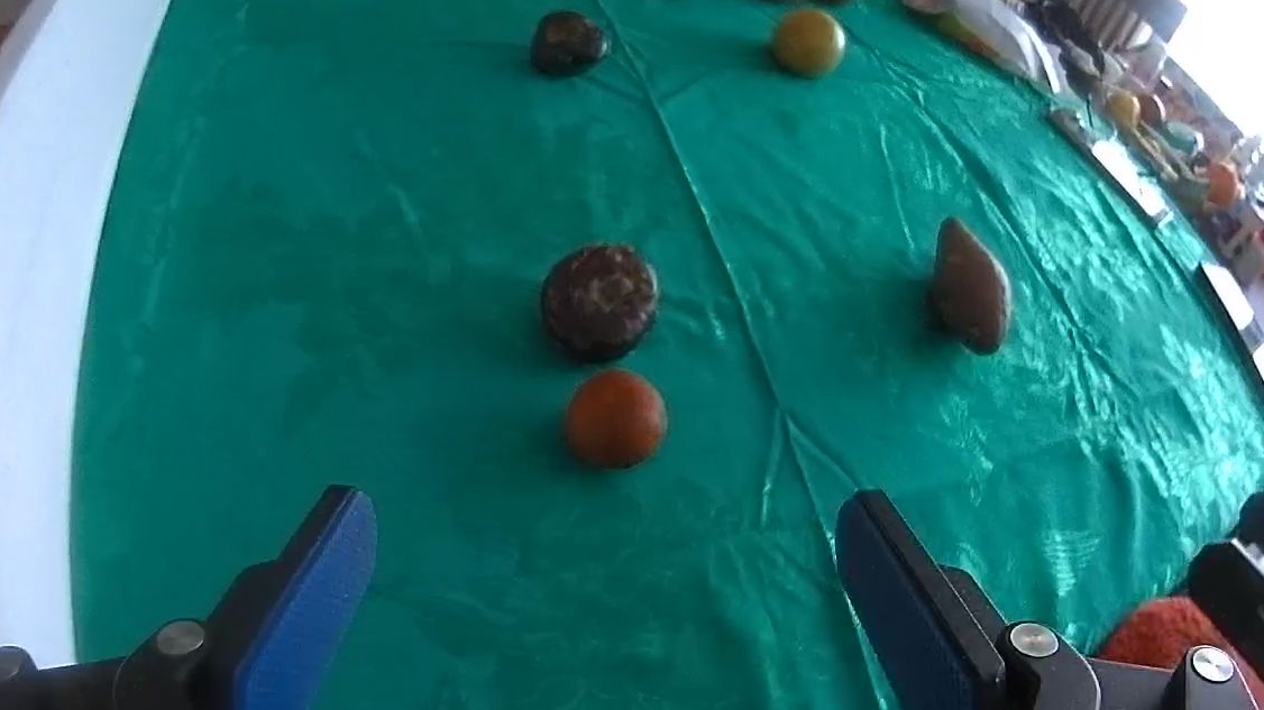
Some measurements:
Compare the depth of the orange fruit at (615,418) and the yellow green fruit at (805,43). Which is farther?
The yellow green fruit

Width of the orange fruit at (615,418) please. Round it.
Approx. 3 cm

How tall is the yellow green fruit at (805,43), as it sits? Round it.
Approx. 4 cm

